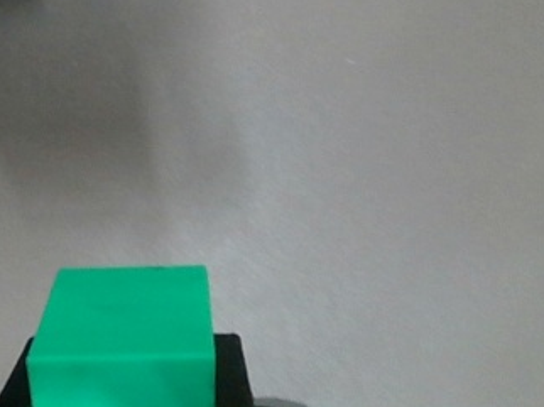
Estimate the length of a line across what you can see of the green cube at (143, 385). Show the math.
Actual span ≈ 3.4 cm
Endpoints: (29, 385), (215, 385)
Span in the image = 215 - 29 = 186 px
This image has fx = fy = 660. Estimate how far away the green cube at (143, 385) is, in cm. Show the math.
Depth = focal length * actual span / span in the image = 660 * 3.4 / 186 = 12.1 cm
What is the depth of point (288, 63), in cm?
24.1
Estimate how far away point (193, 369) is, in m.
0.12
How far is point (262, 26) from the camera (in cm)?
24.0
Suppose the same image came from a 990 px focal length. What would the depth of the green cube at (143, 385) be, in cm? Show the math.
Depth = focal length * actual span / span in the image = 990 * 3.4 / 186 = 18.1 cm
